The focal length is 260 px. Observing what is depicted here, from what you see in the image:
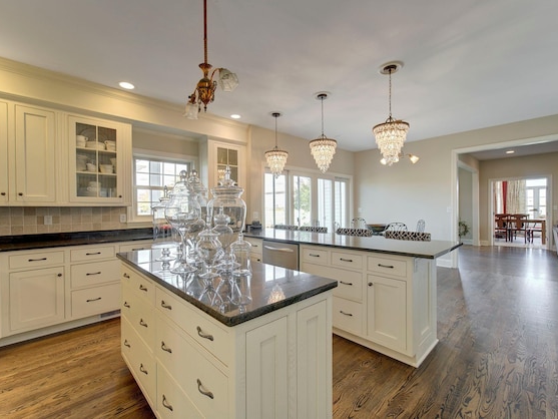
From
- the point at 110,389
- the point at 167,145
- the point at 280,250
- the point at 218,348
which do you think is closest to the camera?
the point at 218,348

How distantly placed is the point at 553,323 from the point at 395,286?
7.13 feet

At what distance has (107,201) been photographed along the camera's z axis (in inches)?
129

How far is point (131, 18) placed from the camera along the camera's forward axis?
205 cm

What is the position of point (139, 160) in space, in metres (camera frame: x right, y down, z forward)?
(-2.07, -0.72, 3.92)

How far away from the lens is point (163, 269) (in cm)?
158

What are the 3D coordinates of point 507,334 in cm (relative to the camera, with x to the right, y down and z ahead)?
(225, 123, 261)

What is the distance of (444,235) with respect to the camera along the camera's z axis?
220 inches

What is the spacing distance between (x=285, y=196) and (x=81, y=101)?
11.7 ft

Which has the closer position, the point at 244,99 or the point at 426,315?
the point at 426,315

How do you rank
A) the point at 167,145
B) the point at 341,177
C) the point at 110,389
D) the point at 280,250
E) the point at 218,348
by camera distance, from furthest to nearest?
the point at 341,177 → the point at 167,145 → the point at 280,250 → the point at 110,389 → the point at 218,348

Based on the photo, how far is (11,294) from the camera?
252cm

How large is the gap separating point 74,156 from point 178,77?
4.91ft

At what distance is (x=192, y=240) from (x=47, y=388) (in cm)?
157

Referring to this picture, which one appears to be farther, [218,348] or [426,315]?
[426,315]

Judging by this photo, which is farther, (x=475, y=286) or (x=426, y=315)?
(x=475, y=286)

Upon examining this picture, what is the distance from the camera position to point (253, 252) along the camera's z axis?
3.47 meters

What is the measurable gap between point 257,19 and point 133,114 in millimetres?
2192

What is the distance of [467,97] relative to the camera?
11.8ft

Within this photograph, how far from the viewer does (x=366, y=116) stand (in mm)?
4350

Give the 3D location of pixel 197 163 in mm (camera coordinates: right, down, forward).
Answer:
(-1364, -765, 4444)

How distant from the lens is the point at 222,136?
4312 millimetres

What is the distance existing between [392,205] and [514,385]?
4.96 m
